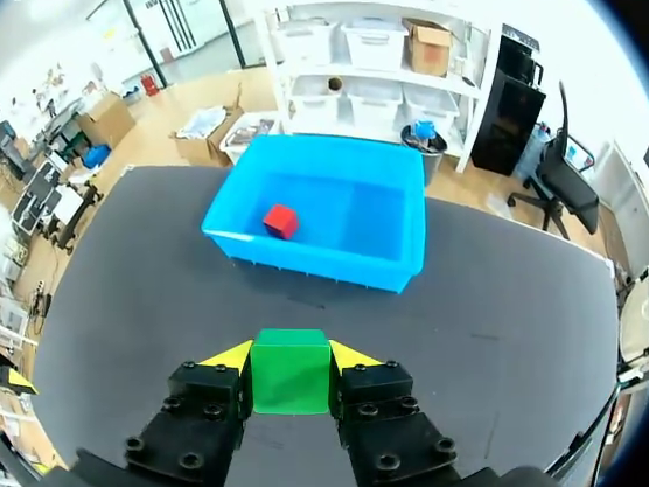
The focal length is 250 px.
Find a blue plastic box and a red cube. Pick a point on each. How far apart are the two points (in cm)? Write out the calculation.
Blue plastic box: pixel (355, 192), depth ≈ 32.4 cm
Red cube: pixel (280, 221), depth ≈ 28.6 cm
Offset in the image plane ≈ 10.8 cm
Depth offset = 32.4 - 28.6 = 3.8 cm
Straight-line distance = sqrt(offset in the image plane^2 + depth offset^2) = sqrt(10.8^2 + 3.8^2) = 11.4 cm
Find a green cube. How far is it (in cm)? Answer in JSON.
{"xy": [290, 359], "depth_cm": 9.4}
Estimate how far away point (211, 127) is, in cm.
132.9
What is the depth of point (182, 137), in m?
1.341
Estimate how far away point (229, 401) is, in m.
0.066
